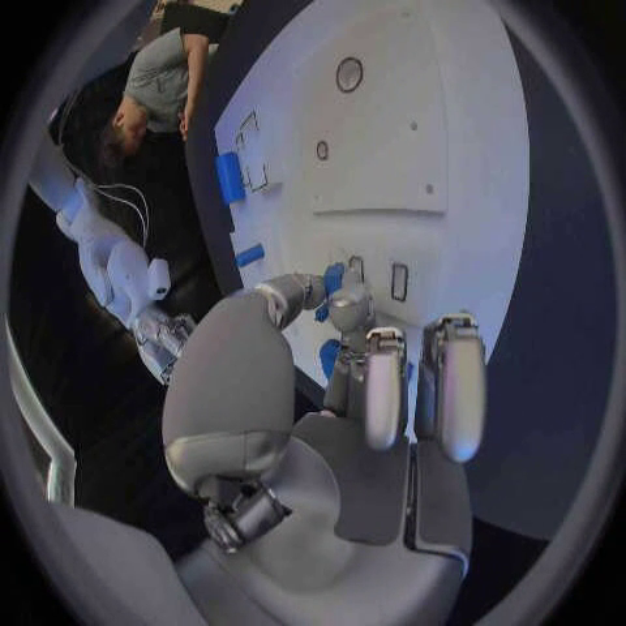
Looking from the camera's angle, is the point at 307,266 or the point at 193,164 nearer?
the point at 307,266

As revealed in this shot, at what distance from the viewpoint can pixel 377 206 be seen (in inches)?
4.27

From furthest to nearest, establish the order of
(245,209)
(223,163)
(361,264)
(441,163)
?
(245,209) > (223,163) > (361,264) > (441,163)

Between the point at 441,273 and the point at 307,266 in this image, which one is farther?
the point at 307,266

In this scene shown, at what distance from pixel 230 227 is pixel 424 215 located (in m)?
0.305

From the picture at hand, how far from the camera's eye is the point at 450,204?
8.1 centimetres

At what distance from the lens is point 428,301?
113mm

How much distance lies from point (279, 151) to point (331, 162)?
7.1 centimetres

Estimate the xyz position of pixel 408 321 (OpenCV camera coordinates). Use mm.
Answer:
(73, 5, 128)

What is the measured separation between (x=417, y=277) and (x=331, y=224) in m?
0.079

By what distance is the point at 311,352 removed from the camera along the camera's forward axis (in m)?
0.269

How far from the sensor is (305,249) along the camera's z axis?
0.584ft

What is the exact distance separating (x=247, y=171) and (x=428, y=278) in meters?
0.208

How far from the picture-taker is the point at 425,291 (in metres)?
0.111

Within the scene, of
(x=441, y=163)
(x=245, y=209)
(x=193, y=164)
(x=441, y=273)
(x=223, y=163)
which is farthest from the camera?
(x=193, y=164)

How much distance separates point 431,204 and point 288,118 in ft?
0.442

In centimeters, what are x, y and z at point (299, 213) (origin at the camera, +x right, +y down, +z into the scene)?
(-1.6, -8.0, 16.5)

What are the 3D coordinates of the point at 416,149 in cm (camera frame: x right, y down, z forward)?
(5.9, -7.7, 7.6)

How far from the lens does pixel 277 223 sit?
19.4cm

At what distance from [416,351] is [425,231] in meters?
0.080

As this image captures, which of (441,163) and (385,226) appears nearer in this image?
(441,163)

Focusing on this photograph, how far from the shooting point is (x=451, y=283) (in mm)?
97

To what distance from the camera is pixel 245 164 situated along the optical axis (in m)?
0.175
